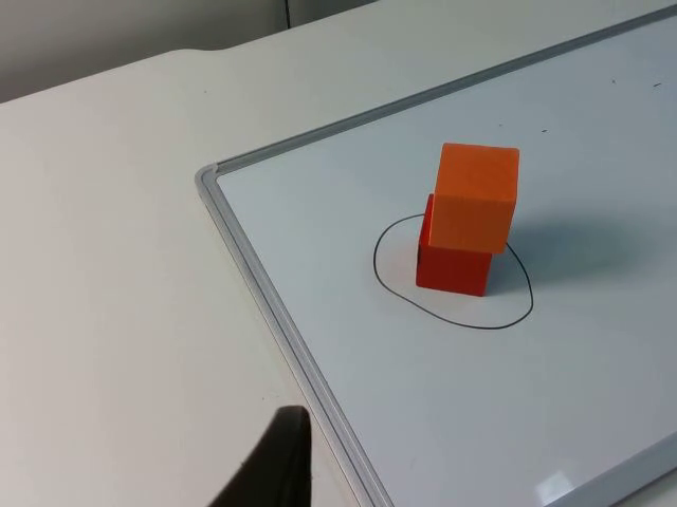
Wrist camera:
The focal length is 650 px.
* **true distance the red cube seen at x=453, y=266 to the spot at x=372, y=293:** 0.064 m
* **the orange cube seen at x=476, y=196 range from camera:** 0.395 m
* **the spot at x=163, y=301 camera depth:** 0.493 m
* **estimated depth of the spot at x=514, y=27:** 0.720 m
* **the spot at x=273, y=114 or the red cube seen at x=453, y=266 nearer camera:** the red cube seen at x=453, y=266
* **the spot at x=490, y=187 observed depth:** 0.399 m
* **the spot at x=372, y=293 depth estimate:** 0.477 m
